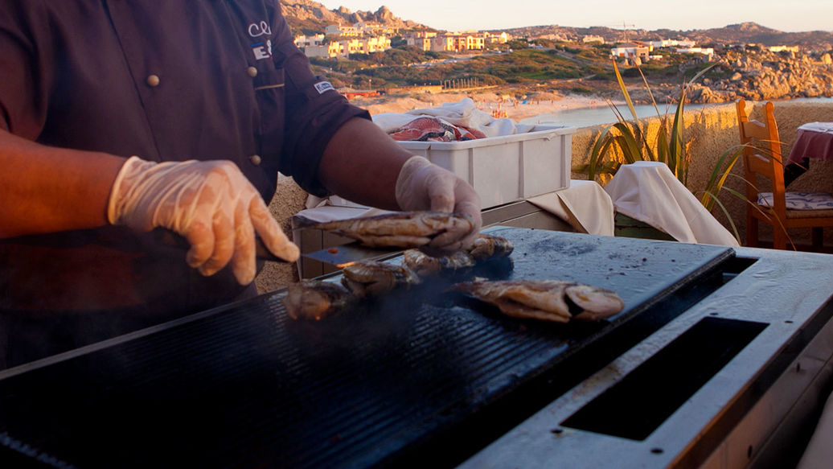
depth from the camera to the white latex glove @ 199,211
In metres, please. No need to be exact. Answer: I'd say 0.84 m.
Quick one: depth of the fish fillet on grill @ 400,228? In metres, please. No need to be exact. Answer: That's 1.11 m.
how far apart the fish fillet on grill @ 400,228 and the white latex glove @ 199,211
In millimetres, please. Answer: Straight line: 321 mm.
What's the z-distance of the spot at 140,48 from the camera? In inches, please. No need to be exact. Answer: About 45 in.
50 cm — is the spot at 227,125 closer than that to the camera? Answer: no
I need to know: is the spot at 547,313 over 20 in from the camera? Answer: yes
